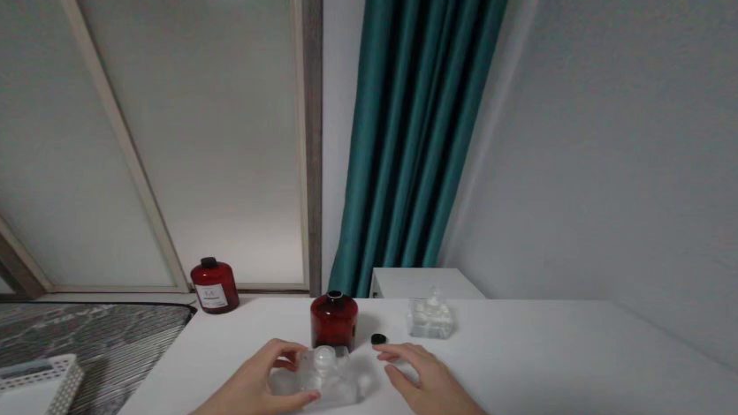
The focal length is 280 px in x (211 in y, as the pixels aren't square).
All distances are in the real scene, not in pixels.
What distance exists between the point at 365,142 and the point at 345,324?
0.90m

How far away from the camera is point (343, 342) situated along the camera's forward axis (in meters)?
0.39

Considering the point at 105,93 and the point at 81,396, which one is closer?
the point at 81,396

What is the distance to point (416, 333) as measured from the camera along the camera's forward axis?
462mm

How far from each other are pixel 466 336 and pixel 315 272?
1.16m

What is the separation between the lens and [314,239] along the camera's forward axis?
1.41 m

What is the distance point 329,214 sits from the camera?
1294 mm

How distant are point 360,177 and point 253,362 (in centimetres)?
96.8

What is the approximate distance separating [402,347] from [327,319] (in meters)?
0.12

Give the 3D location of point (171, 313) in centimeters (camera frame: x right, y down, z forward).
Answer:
(-58.4, 41.1, 69.7)

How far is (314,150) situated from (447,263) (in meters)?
1.03

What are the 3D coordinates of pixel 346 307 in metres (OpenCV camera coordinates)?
(-0.033, 0.198, 0.388)

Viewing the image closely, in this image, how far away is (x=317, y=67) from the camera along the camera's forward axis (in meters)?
1.11

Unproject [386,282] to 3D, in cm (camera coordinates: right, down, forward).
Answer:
(7.7, 41.9, 113.7)

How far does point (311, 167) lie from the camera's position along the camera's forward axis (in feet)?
4.11

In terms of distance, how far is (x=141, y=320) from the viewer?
66.4cm

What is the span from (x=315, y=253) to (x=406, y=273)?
53.0 cm

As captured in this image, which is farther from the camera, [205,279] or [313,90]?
[313,90]

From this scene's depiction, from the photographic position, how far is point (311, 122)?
3.912ft

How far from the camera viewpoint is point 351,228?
1.24 metres

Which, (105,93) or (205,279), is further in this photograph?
(105,93)
